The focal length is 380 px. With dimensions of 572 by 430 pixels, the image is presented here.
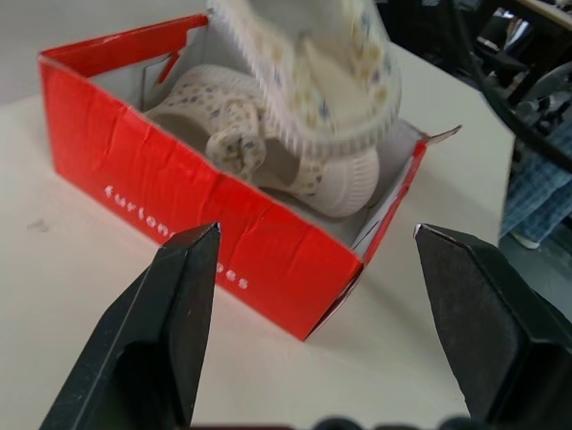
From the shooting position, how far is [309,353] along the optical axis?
20.5cm

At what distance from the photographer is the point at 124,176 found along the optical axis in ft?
0.69

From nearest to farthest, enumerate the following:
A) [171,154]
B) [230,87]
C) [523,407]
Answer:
[523,407] → [171,154] → [230,87]

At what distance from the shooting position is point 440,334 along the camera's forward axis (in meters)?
0.09

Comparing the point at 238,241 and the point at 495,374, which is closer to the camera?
the point at 495,374

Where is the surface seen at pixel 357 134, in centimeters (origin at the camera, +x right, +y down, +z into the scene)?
(3.3, -3.7, 17.7)

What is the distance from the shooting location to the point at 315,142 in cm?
17.4

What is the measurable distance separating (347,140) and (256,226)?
60 mm

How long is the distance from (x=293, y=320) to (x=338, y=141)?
0.10 meters

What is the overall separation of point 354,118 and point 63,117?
0.512 feet

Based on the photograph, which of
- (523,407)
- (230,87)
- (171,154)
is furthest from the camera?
(230,87)

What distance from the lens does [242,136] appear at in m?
0.23

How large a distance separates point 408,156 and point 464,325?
212mm

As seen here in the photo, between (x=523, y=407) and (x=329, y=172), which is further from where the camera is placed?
(x=329, y=172)

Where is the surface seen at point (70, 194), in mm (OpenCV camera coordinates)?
(-129, -12, 228)

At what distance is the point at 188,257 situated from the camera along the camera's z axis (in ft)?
0.25

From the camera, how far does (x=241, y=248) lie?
200 millimetres

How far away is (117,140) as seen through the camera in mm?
198

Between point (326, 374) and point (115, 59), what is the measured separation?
0.22 meters

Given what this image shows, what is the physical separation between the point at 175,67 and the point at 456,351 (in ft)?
0.88

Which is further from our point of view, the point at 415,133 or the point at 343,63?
the point at 415,133

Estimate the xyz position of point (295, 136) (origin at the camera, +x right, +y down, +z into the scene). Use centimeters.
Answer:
(0.4, -3.6, 17.4)

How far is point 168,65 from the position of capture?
10.60 inches
